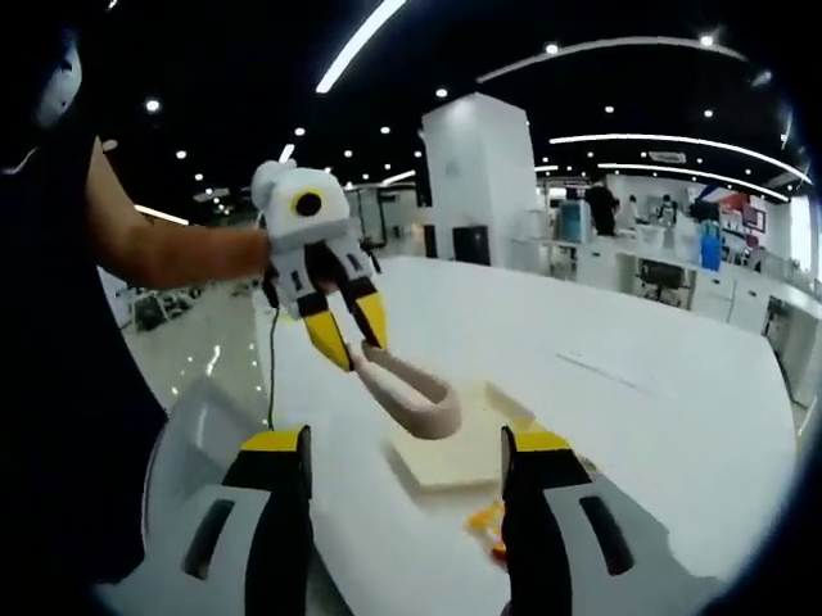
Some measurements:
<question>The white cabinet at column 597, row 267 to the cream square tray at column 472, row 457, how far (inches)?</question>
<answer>About 91.6 inches.</answer>
